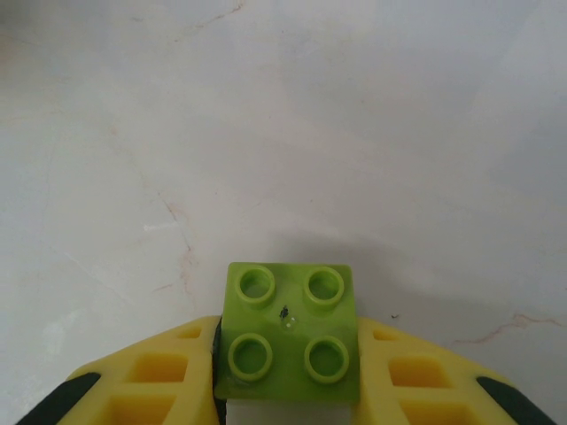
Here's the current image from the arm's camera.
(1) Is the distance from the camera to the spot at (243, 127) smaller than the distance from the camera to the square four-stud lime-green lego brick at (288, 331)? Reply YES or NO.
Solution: NO
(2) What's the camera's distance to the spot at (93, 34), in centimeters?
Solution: It's roughly 15.8 centimeters from the lens.
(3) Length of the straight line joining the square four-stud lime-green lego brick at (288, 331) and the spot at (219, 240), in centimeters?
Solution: About 5.1 centimeters, straight-line.
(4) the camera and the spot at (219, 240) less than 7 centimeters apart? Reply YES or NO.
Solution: NO
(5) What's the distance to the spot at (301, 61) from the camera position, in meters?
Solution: 0.141 meters or so.
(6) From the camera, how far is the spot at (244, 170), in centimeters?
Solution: Roughly 12.8 centimeters.
